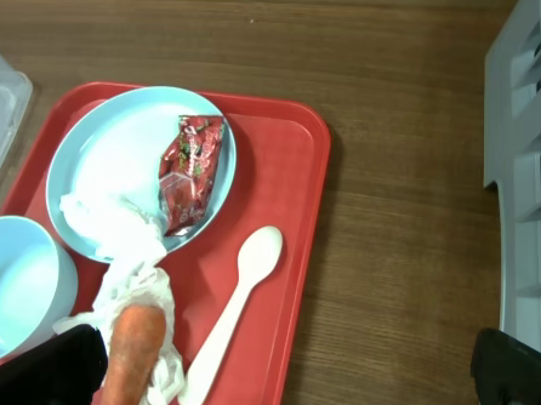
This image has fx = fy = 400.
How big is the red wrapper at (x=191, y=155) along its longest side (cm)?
11.6 cm
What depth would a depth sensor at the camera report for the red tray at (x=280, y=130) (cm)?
38.5 cm
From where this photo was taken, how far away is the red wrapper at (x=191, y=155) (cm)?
36.3 cm
